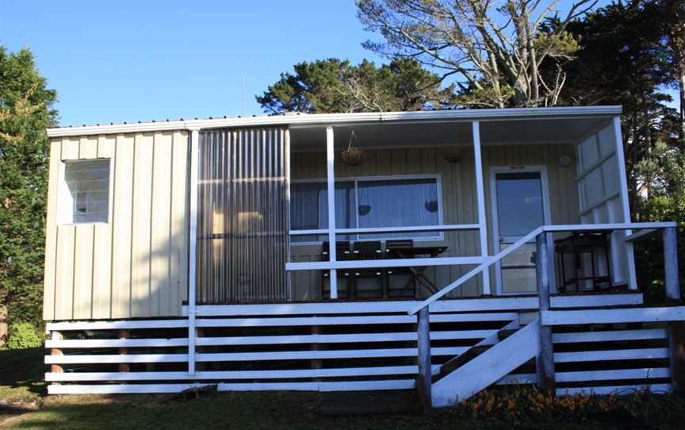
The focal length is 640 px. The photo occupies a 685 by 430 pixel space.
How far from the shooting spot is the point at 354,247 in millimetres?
8664

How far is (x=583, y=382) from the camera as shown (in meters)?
6.34

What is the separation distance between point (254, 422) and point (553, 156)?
594cm

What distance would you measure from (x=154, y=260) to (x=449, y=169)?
437cm

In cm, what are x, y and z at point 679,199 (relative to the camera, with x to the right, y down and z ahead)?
(662, -30, 1262)

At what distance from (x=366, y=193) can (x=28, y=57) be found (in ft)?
56.5

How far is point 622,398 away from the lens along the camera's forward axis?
5.97 meters

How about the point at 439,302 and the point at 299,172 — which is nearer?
the point at 439,302

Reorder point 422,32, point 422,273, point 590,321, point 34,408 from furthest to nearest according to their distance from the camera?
point 422,32 > point 422,273 > point 34,408 > point 590,321

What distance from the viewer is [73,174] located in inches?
328

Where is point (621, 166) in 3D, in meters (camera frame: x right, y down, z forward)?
(3.34, -0.58, 7.66)

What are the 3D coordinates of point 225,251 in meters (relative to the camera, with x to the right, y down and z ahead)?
(-1.42, 0.45, 7.79)

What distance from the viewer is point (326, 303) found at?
740 centimetres

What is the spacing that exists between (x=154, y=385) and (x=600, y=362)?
5.08 m

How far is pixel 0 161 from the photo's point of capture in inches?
762

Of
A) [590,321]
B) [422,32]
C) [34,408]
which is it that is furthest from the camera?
[422,32]

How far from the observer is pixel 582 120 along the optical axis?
8.12 metres

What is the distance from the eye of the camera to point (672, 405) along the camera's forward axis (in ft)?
19.0

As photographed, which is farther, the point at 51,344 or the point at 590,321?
the point at 51,344

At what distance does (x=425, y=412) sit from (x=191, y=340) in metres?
3.04

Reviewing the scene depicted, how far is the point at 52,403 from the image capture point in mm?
7355

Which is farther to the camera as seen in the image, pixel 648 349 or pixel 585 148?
pixel 585 148

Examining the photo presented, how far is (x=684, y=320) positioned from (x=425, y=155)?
172 inches
